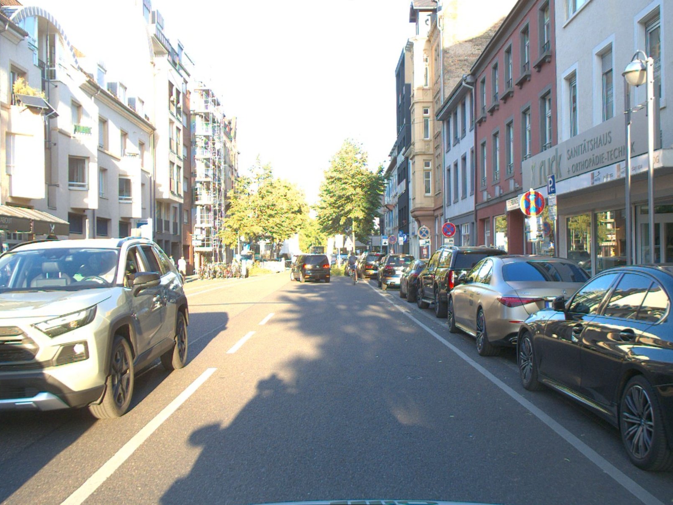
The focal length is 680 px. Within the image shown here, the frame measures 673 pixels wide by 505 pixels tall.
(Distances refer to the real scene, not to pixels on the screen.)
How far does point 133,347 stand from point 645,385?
455 centimetres

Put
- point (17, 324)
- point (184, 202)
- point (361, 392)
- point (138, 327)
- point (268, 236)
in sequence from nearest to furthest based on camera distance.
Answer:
point (17, 324)
point (138, 327)
point (361, 392)
point (184, 202)
point (268, 236)

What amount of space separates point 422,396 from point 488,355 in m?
3.31

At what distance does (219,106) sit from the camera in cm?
6956

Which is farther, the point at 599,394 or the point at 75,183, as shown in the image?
the point at 75,183

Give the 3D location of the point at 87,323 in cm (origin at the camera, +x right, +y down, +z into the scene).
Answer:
(-210, 57, 577)

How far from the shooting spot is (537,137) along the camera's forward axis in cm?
2275

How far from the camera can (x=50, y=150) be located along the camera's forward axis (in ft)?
109

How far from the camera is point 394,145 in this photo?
7669 centimetres

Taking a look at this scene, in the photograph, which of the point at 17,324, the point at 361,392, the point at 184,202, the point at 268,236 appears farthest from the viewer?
the point at 268,236

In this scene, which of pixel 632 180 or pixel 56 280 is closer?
pixel 56 280

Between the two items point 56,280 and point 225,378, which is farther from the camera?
point 225,378

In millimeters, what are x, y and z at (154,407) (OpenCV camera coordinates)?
(-1776, 1444, 6666)

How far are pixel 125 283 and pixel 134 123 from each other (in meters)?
40.5

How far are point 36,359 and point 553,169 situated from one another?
14.3 meters

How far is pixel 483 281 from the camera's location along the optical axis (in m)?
11.3

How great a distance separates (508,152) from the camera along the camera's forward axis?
26824 mm

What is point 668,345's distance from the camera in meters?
4.72

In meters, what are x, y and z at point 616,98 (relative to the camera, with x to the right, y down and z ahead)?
(6.79, -3.55, 16.34)

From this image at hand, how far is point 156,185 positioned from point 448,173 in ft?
73.2

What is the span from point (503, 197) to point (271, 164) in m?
40.9

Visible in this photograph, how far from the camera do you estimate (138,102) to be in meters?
46.4

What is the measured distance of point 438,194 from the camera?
44.6m
